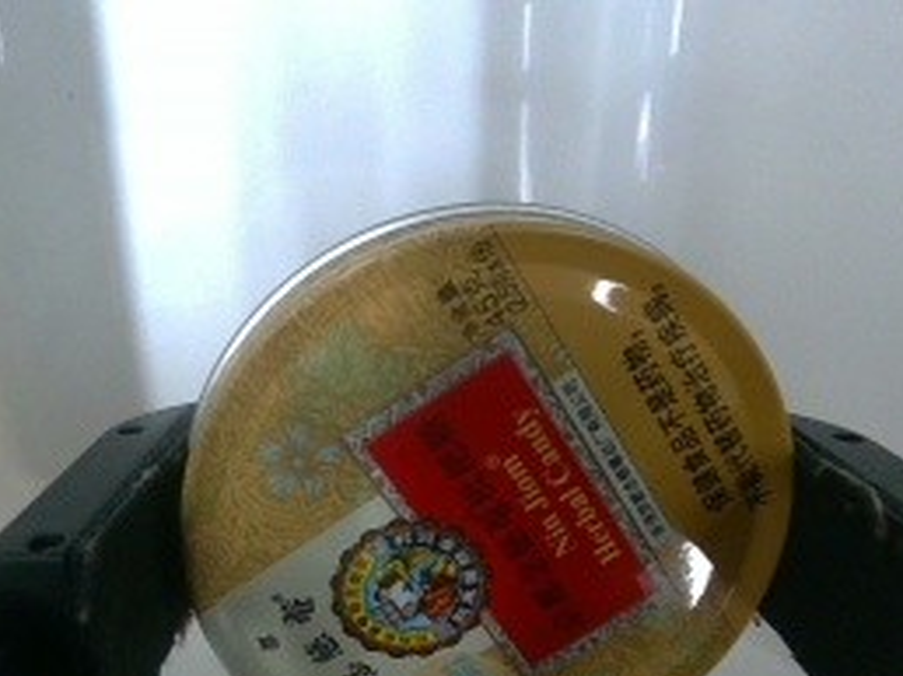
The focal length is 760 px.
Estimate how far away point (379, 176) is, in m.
0.165
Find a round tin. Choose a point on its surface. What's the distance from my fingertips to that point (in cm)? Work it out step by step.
Where the fingertips would meet: at (458, 464), depth ≈ 11.2 cm
Round tin: at (488, 485), depth ≈ 8.0 cm
Forward = object depth − fingertip depth = 8.0 − 11.2 = -3.2 cm
Right of the fingertips ≈ 0.1 cm
Down from the fingertips ≈ 0.0 cm
Distance = √(forward² + right² + down²) = √((-3.2)² + 0.1² + 0.0²) = 3.2 cm
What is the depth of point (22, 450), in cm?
17.3
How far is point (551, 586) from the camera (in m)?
0.084
